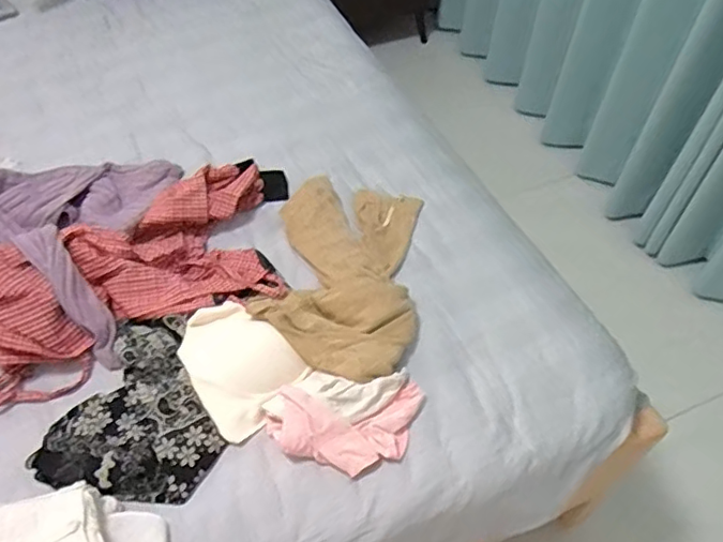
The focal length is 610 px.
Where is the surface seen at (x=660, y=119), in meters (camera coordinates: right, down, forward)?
(0.740, -0.376, 1.535)

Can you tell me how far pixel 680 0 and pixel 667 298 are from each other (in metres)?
0.751

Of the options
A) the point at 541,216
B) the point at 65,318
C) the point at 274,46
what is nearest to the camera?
the point at 65,318

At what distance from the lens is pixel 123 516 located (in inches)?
29.06

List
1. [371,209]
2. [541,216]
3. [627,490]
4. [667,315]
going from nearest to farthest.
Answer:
[371,209] < [627,490] < [667,315] < [541,216]

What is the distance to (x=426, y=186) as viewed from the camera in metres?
1.155

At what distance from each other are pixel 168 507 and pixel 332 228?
0.490m

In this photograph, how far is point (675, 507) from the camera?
132.5cm

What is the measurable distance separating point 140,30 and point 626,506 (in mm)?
1621

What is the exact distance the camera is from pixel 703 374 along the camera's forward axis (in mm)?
1620

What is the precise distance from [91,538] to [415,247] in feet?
2.071

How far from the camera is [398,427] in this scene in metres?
0.814

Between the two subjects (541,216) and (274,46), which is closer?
(274,46)

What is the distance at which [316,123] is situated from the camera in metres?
1.252

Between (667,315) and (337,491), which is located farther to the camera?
(667,315)

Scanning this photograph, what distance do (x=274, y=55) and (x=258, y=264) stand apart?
70.7 centimetres

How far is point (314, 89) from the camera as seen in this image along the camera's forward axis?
1.348m

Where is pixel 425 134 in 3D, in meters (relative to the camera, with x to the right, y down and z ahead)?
(0.133, -0.284, 1.270)

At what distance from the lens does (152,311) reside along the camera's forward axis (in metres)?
0.911

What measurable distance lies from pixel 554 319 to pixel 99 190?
2.703 ft

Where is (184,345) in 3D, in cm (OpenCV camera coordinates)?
(-25.5, 10.7, 87.2)

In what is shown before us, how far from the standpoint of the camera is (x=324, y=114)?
128.4cm

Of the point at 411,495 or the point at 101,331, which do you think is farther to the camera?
the point at 101,331
